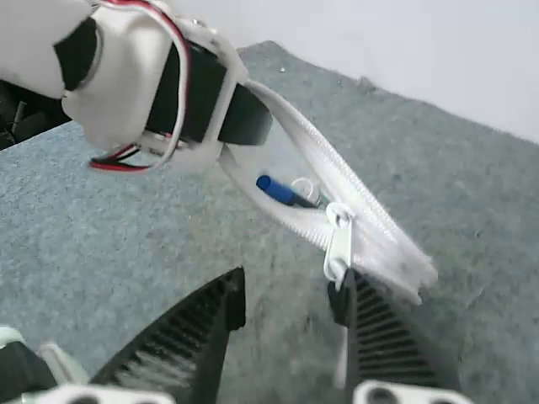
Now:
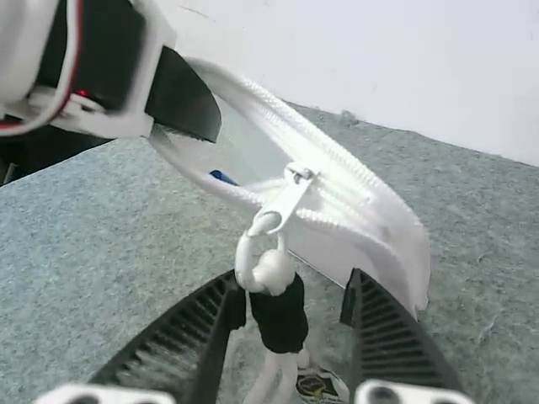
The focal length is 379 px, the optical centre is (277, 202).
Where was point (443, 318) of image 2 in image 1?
[438, 285]
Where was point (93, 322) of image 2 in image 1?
[131, 272]
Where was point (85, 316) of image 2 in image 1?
[124, 267]
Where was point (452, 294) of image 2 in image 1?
[449, 264]
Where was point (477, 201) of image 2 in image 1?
[482, 178]
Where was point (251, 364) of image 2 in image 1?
[270, 315]
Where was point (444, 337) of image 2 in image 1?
[437, 301]
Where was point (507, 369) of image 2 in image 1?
[488, 331]
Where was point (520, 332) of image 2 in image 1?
[504, 300]
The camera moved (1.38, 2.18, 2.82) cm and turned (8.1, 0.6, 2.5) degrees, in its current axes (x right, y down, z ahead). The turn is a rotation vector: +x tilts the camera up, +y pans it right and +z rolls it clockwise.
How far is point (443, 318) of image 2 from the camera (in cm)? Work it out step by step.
Match in image 1: (438, 285)
Lens distortion: small
Without the rotation = (438, 285) rotated by (-8.1, -0.6, -2.5) degrees = (445, 335)
Disparity in y = 335 − 318 = 17 px
Pixels from centre = 335 − 202 = 133 px
Depth = (focal length × move down − pixels from centre × move ahead) ÷ disparity = (379 × 2.18 − 133 × 2.82) ÷ 17 = (826.22 − 375.06) ÷ 17 = 451.16 ÷ 17 = 26.5 cm
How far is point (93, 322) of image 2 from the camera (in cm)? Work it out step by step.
Match in image 1: (131, 272)
Lens distortion: small
Without the rotation = (131, 272) rotated by (-8.1, -0.6, -2.5) degrees = (125, 336)
Disparity in x = 125 − 93 = 32 px
Pixels from centre = 125 − 277 = -152 px
Depth = (focal length × move right − pixels from centre × move ahead) ÷ disparity = (379 × 1.38 − (-152) × 2.82) ÷ 32 = (523.02 − (-428.64)) ÷ 32 = 951.66 ÷ 32 = 29.7 cm
